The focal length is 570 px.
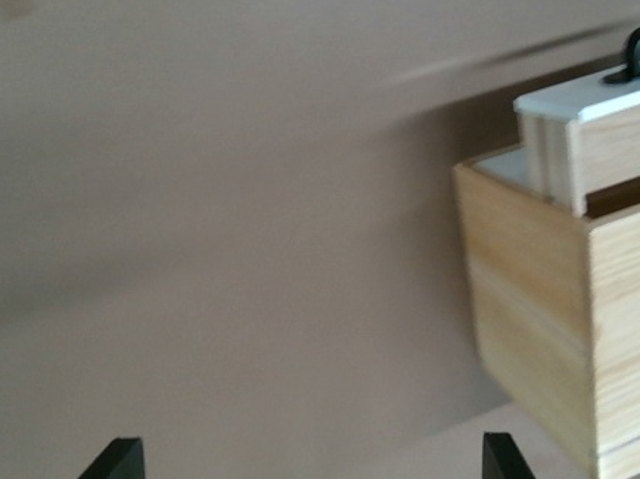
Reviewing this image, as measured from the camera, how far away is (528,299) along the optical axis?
0.499 meters

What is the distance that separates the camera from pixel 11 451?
21.86 inches

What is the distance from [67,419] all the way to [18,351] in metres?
0.085

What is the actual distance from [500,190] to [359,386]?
0.276 metres

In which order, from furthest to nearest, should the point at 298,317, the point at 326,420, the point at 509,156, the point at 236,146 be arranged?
the point at 326,420 → the point at 298,317 → the point at 509,156 → the point at 236,146

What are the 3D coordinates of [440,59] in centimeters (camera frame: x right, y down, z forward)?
(11.2, -16.8, 52.4)

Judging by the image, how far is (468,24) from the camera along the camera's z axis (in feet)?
1.704

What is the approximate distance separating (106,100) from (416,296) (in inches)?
14.03

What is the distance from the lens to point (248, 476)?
2.096ft

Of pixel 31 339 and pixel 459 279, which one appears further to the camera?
pixel 459 279

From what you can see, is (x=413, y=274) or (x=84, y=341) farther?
(x=413, y=274)

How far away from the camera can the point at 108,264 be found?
1.689ft

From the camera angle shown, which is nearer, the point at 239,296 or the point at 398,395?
the point at 239,296

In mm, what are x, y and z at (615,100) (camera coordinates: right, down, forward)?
(199, -93, 370)

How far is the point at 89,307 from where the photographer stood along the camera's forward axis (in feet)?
1.720

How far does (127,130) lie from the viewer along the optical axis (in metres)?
0.479

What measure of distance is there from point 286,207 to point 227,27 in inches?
6.52

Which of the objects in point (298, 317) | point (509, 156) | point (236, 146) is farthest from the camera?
point (298, 317)

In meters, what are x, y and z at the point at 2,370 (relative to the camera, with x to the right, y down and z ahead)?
(-0.283, 0.117, 0.525)

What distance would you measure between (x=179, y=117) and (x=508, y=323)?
36.4 centimetres

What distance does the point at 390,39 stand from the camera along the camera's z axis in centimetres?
50.6

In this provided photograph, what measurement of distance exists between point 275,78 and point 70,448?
40.5 cm

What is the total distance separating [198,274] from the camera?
1.770 ft
